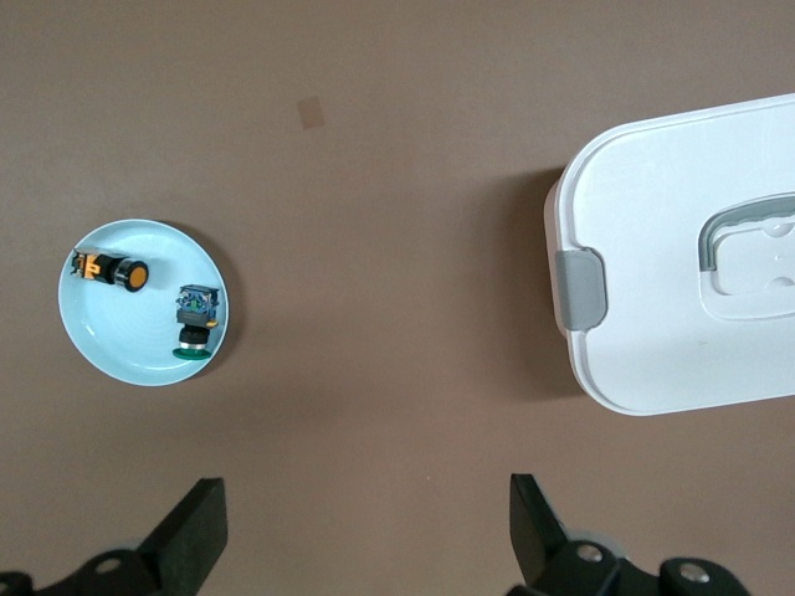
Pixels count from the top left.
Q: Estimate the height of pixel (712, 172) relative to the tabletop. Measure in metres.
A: about 0.155 meters
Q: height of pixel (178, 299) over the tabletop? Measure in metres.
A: about 0.029 meters
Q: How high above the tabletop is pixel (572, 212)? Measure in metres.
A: about 0.154 meters
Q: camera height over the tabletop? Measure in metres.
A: about 0.528 meters
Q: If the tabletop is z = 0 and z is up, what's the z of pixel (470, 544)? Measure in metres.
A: about 0.000 meters
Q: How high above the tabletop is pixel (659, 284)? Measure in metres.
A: about 0.156 meters
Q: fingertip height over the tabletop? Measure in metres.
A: about 0.378 meters
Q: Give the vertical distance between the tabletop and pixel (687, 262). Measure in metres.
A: about 0.155 meters
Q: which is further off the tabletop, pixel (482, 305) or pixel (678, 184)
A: pixel (678, 184)
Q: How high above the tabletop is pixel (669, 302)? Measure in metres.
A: about 0.156 meters
